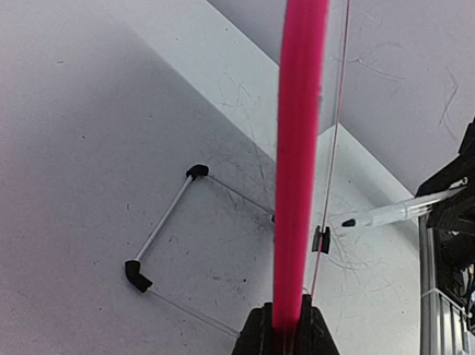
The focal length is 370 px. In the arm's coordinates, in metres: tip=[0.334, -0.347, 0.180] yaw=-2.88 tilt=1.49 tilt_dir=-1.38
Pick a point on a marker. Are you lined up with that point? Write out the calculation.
Marker: at (396, 212)
Going straight down, the gripper lands: below the picture
Gap right in the picture ≈ 0.061 m
Gap up in the picture ≈ 0.075 m
Picture right, in the arm's axes = (cos(yaw), sin(yaw)) = (cos(-2.88), sin(-2.88)) = (-0.966, -0.259)
Picture up, in the arm's axes = (-sin(yaw), cos(yaw)) = (0.259, -0.966)
Move = gap right · picture right + gap up · picture up = 0.061 · (-0.966, -0.259) + 0.075 · (0.259, -0.966) = (-0.040, -0.088) m
New position = tip + move = (0.334, -0.347) + (-0.040, -0.088) = (0.294, -0.435) m
Length of the move = √((-0.040)² + (-0.088)²) = 0.097 m
Lined up (within 0.02 m)? 0.097 ≥ 0.02, so no
